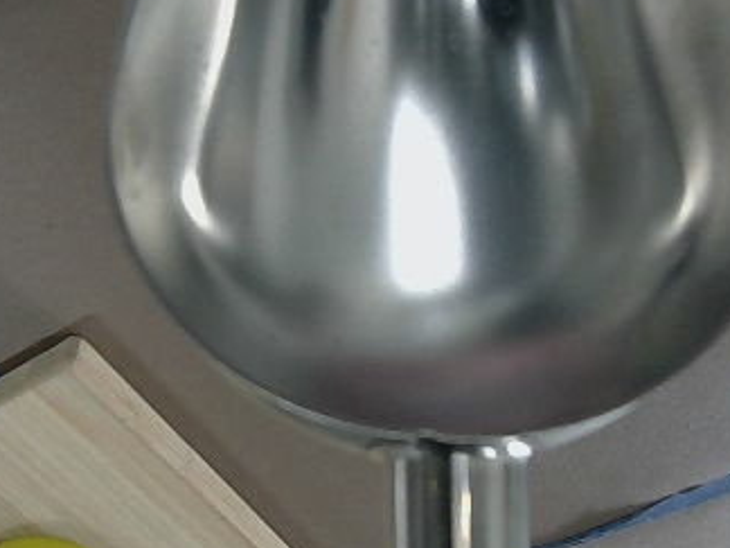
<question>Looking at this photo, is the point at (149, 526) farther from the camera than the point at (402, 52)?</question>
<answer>Yes.</answer>
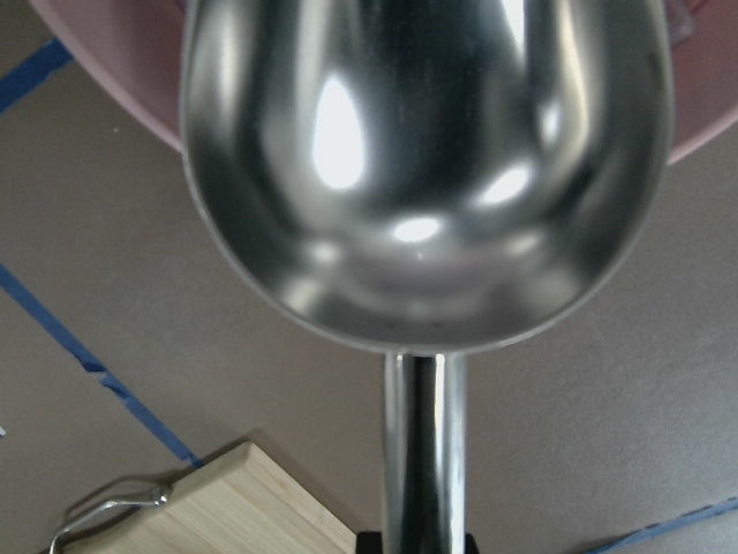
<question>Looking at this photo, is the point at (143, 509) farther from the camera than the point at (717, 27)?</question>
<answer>Yes.</answer>
